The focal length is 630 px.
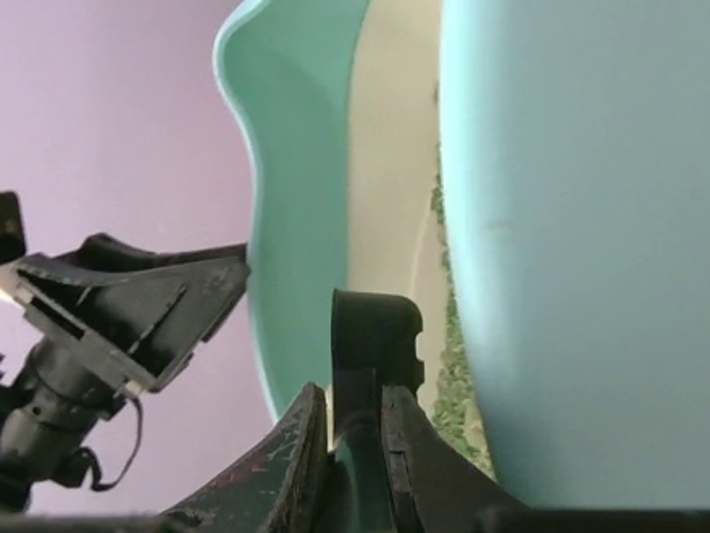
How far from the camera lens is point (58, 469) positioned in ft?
1.32

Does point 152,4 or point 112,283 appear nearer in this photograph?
point 112,283

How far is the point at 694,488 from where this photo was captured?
0.361ft

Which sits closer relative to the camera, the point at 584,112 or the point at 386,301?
the point at 584,112

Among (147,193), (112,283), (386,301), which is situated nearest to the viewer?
(386,301)

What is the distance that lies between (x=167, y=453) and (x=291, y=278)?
47.1cm

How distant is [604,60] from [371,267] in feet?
1.00

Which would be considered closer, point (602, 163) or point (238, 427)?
point (602, 163)

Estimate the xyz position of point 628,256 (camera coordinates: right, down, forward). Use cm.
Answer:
(4.9, -0.2, 11.2)

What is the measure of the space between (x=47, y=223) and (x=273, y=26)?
1.601ft

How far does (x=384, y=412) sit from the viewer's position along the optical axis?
0.396ft

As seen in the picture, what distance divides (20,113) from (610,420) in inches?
30.46

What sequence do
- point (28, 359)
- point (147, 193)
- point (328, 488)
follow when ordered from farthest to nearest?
1. point (147, 193)
2. point (28, 359)
3. point (328, 488)

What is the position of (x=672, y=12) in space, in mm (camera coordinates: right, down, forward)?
(59, -47, 118)

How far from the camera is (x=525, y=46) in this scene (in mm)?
115

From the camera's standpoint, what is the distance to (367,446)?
12.2cm

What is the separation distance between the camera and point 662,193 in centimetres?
11.4

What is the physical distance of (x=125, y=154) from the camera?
76.2cm

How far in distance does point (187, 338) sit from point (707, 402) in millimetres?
285

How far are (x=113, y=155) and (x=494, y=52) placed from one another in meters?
0.72

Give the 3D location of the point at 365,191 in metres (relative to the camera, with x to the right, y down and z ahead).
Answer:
(0.007, -0.049, 0.420)

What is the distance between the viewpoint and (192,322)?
350mm

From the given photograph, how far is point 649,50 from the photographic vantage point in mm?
116
